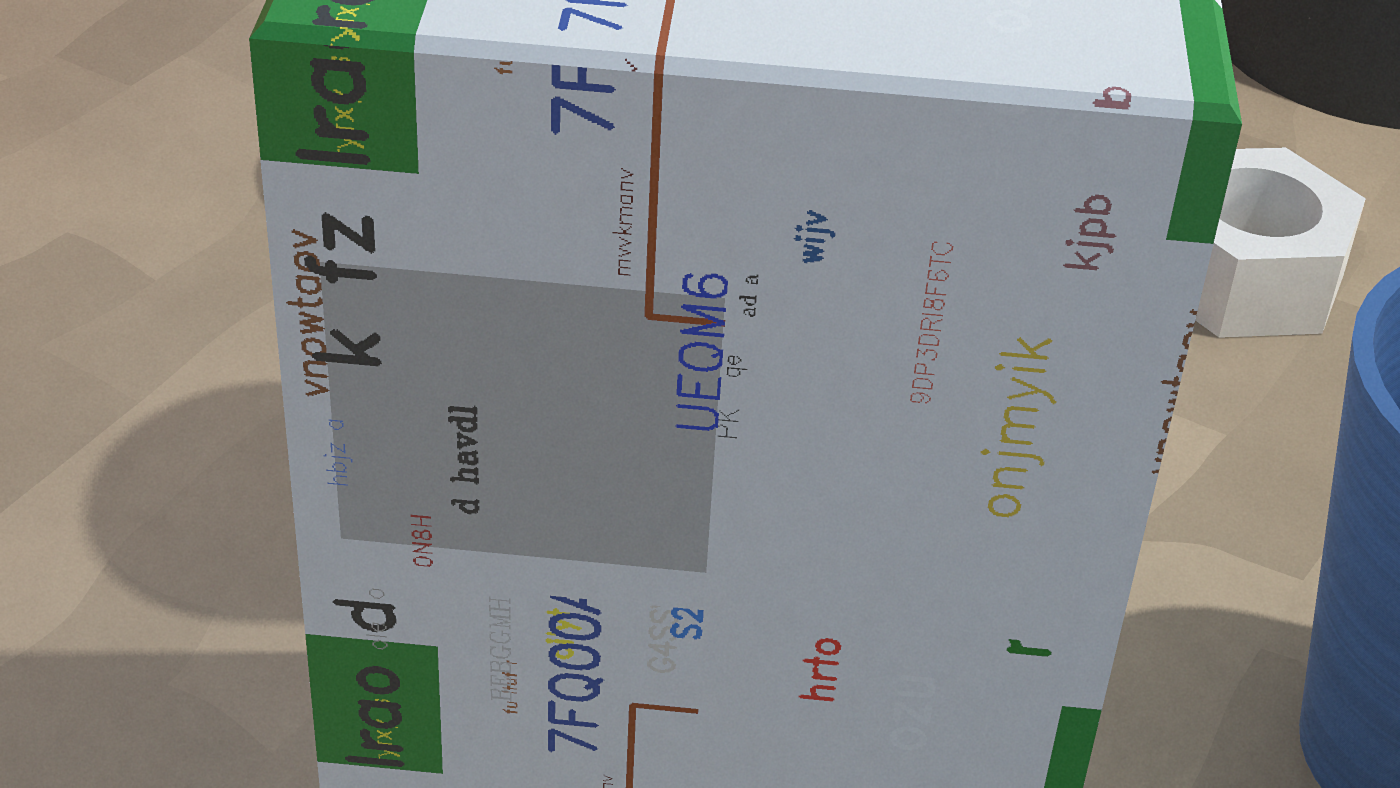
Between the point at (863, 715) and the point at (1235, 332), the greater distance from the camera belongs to the point at (1235, 332).
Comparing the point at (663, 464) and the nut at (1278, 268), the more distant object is the nut at (1278, 268).
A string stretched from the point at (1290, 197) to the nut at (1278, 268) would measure 2.9 cm.
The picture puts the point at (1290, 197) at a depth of 48.3 cm.
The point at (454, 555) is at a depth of 16.4 cm.
